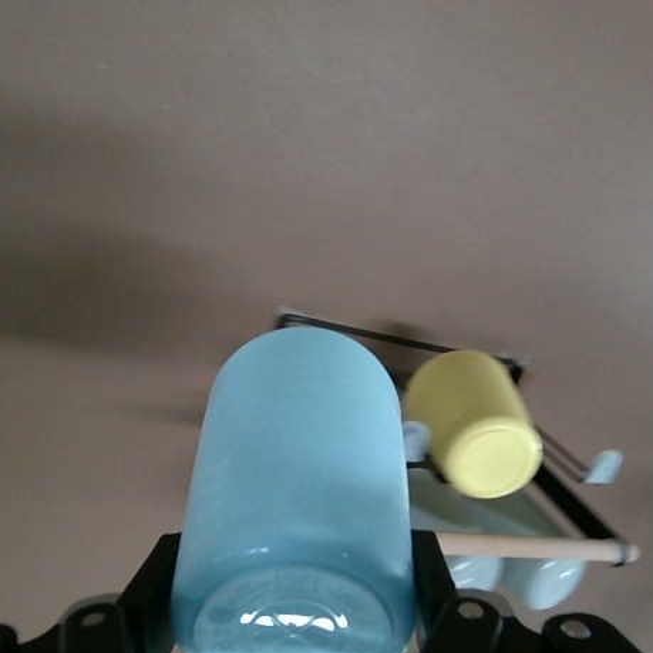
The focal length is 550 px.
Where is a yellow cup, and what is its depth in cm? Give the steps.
Pixel: (487, 444)
Edges: (438, 355), (508, 494)
Size in pixels = sqrt((508 - 438)**2 + (494 - 355)**2) = 156 px
Actual size ~ 10.6 cm
Depth = focal length * actual size / size in pixels = 550 * 10.6 / 156 = 37.4 cm
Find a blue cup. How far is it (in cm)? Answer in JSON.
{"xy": [293, 589], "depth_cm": 12.1}
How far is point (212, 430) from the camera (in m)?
0.16
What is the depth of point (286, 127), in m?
0.37
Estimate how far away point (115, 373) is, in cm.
40.5
